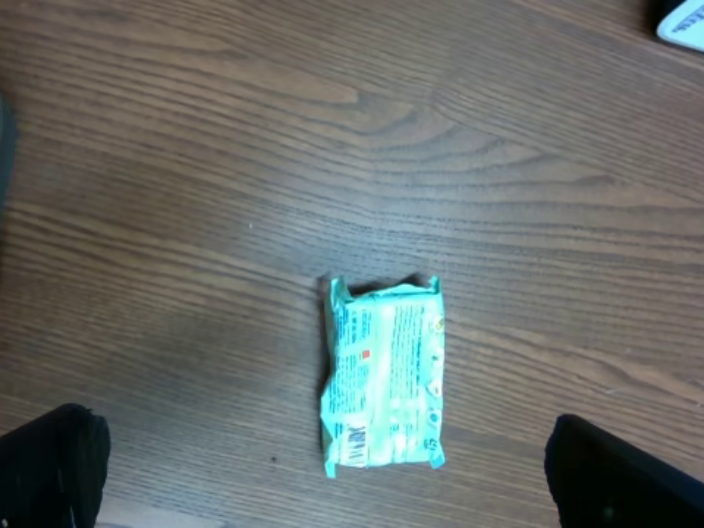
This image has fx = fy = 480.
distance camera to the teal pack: 0.284 m
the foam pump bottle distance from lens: not in view
